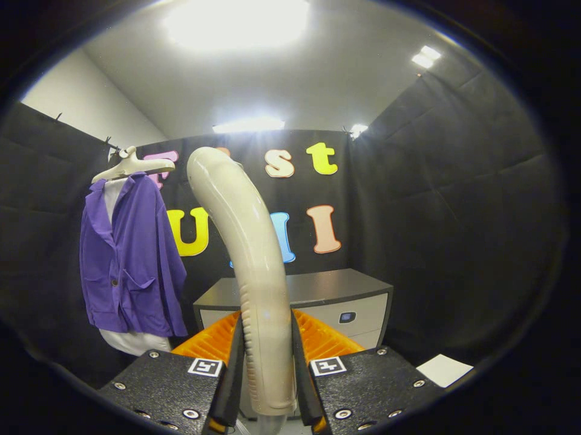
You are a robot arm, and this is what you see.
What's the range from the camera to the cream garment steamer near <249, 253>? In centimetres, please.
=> 11.6 centimetres.
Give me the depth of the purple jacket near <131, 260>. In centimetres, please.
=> 40.7 centimetres.
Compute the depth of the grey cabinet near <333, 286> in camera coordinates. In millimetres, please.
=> 552 millimetres.
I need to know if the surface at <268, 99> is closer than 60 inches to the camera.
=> Nope.
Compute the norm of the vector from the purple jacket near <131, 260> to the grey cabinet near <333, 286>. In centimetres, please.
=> 59.9 centimetres.
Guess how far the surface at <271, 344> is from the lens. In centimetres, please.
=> 8.7 centimetres.
